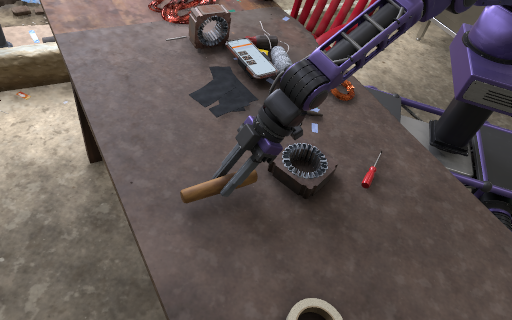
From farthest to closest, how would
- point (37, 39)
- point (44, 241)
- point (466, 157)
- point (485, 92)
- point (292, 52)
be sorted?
1. point (37, 39)
2. point (44, 241)
3. point (466, 157)
4. point (292, 52)
5. point (485, 92)

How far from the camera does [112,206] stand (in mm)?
1581

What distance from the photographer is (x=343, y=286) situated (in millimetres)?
717

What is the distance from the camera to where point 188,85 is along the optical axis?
40.02 inches

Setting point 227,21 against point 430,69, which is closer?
point 227,21

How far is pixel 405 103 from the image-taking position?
1.407m

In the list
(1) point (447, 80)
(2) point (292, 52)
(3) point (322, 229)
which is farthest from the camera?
(1) point (447, 80)

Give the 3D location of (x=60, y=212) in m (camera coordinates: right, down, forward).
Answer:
(-0.744, 0.200, 1.527)

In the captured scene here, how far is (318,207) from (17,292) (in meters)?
1.082

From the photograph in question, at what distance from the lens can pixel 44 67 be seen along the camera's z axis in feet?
6.237

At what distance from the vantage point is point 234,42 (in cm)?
111.5

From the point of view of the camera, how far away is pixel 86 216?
153.4 cm

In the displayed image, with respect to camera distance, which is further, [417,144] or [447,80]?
[447,80]

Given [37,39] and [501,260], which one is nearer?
[501,260]

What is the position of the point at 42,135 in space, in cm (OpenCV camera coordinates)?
(-93.6, -10.7, 176.0)

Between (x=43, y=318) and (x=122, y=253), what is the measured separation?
0.311 m

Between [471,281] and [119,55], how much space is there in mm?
964

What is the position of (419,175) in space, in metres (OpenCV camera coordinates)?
(0.381, 0.036, 0.936)

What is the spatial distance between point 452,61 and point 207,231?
838 mm

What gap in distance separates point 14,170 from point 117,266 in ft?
2.030

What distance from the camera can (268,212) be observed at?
2.616ft

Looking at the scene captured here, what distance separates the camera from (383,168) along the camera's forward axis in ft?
3.058

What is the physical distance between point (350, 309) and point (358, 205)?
0.231 metres
